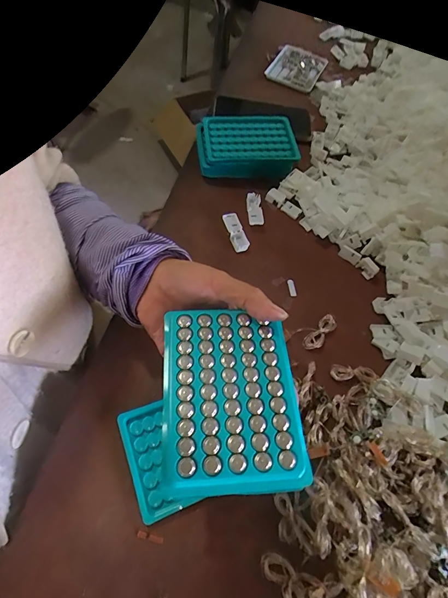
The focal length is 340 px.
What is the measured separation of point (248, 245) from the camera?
45.4cm

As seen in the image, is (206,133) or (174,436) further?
(206,133)

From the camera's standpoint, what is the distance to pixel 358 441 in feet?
1.056

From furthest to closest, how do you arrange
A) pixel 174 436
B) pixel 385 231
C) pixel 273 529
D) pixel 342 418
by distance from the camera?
pixel 385 231
pixel 342 418
pixel 273 529
pixel 174 436

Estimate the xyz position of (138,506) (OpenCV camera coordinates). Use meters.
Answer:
(-0.074, 0.181, 0.299)

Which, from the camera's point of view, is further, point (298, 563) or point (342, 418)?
point (342, 418)

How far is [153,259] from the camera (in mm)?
310

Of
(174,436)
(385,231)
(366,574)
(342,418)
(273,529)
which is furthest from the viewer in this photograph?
(385,231)

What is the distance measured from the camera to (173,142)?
1.648m

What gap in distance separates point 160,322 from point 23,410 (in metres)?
0.154

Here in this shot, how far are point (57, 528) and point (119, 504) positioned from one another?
53 millimetres

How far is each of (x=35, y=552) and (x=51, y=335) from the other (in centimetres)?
17.8

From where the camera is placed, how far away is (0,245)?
24.6 cm

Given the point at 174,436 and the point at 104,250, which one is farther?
the point at 104,250

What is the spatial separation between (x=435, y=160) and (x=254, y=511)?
0.569 metres

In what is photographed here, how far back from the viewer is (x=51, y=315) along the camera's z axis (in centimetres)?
30.3

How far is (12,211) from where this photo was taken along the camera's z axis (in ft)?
0.815

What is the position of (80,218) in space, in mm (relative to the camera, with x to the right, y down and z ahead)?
(-151, -85, 361)

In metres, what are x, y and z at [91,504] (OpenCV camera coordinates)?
(-0.116, 0.180, 0.302)

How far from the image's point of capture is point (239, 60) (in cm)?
73.7

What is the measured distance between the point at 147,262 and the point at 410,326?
310 millimetres

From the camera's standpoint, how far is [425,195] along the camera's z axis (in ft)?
1.425

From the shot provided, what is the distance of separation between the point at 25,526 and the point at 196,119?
194.1cm
